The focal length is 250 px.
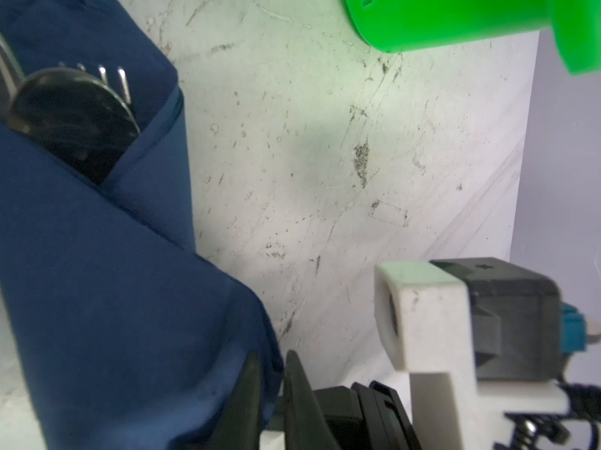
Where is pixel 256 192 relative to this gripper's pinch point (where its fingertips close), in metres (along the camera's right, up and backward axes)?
(-0.013, 0.065, -0.033)

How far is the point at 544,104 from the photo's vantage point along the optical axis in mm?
410

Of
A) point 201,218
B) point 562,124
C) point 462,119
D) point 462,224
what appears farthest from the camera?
point 562,124

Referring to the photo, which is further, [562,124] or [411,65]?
[562,124]

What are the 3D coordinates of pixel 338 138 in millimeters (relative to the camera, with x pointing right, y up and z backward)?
(22, 50, -158)

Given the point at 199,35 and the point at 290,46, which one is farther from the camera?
the point at 290,46

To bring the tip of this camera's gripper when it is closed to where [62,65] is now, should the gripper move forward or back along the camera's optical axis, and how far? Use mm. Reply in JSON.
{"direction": "back", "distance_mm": 25}

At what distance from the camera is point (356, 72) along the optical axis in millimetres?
160

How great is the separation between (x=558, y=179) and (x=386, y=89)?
0.413m

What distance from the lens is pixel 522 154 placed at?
0.394 meters

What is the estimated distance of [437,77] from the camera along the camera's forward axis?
0.220m

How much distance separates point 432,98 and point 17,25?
0.817 feet

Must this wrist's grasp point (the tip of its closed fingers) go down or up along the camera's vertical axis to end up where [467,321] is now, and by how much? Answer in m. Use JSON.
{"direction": "up", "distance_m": 0.022}

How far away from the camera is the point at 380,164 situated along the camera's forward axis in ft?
0.617

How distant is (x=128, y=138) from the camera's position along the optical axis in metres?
0.077

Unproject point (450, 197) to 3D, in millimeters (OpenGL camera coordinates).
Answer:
(145, 26, -265)

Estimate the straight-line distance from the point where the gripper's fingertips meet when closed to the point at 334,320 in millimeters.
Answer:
92

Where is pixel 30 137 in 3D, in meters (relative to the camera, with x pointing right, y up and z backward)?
(-0.075, 0.023, -0.063)

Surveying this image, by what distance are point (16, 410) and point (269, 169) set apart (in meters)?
0.130

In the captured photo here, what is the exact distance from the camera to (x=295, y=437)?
0.061 m

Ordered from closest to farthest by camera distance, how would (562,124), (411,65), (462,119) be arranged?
(411,65) → (462,119) → (562,124)

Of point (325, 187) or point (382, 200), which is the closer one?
point (325, 187)

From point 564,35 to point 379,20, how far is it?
0.253 ft

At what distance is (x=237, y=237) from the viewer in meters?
0.124

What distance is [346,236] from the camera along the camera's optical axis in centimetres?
17.5

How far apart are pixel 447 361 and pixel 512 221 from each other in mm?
403

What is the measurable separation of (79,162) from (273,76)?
9.2cm
